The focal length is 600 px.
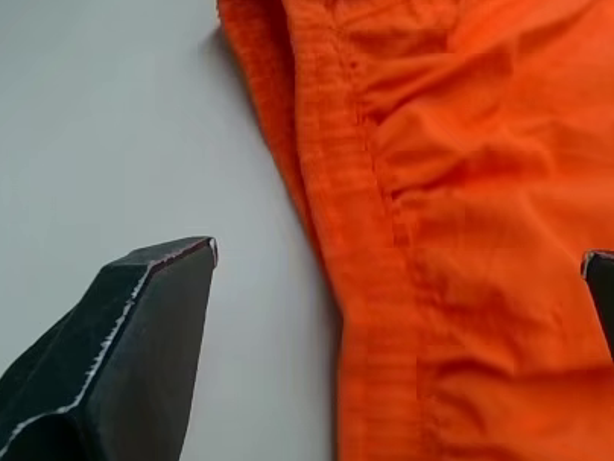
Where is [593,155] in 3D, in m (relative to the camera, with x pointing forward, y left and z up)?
(0.188, -0.094, 0.024)

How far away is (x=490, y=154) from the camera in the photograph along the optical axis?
17.6cm

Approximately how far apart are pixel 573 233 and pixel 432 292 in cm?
5.1

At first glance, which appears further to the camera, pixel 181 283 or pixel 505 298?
pixel 505 298

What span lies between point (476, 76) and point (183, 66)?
0.301 ft

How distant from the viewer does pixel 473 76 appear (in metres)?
0.189

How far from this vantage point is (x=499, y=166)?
0.580 ft

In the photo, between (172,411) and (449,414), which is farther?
(449,414)

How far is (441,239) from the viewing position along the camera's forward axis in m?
0.162

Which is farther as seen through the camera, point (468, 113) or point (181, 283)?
point (468, 113)

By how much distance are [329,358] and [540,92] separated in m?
0.116

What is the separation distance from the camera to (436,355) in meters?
0.151

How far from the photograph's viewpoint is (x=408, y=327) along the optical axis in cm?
15.2

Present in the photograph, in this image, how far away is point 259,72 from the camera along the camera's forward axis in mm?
175

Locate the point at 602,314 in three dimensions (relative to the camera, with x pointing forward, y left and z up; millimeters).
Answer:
(95, -49, -14)

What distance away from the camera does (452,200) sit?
16.6 centimetres

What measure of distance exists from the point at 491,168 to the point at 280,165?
63 millimetres

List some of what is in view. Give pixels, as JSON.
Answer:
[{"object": "gathered waistband", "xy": [338, 148]}]
